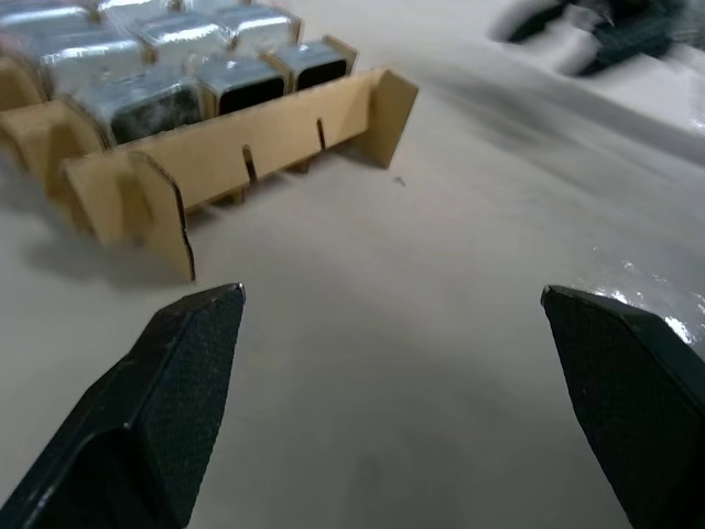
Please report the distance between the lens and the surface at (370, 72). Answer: 0.227m
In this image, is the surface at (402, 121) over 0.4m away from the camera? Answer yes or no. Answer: No
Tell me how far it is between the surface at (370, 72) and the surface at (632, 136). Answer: 0.249m
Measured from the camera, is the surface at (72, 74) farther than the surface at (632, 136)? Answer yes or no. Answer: No
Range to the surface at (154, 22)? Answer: 0.205m
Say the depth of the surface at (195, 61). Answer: 0.207m
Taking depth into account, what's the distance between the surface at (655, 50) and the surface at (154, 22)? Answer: 0.294m
